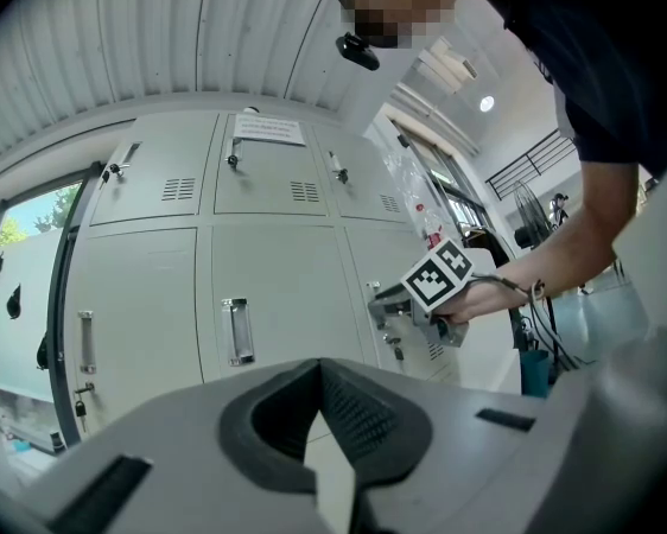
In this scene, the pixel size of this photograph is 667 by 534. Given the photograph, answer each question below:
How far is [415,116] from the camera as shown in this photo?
3.235m

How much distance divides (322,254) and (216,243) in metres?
0.211

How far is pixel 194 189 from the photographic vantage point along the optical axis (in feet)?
0.984

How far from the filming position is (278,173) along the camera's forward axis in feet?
1.338

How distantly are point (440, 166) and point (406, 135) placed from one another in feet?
3.499

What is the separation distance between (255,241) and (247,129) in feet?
1.270

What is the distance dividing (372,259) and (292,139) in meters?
0.435

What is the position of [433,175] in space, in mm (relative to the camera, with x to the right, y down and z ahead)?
(1778, -1608, 2777)

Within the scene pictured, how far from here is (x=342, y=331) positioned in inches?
13.21

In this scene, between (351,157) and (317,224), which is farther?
(351,157)

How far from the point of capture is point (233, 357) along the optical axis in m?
0.236

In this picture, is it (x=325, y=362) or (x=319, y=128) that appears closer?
(x=325, y=362)

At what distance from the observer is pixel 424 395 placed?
0.064 m

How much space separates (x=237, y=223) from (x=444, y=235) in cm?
74.3

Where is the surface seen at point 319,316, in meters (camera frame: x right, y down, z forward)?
(-0.025, 0.092, 0.327)

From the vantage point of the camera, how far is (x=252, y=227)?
33.0cm

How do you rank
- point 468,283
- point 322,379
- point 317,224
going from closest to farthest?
point 322,379, point 468,283, point 317,224

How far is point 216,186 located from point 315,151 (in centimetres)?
32.5

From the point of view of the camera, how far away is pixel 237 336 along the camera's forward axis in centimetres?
25.1

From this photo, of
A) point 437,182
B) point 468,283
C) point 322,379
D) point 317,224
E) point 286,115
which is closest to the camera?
point 322,379

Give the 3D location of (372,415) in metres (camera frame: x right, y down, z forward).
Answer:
(0.018, 0.063, 0.063)

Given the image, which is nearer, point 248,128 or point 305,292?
point 305,292

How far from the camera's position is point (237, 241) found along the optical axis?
30.8 centimetres
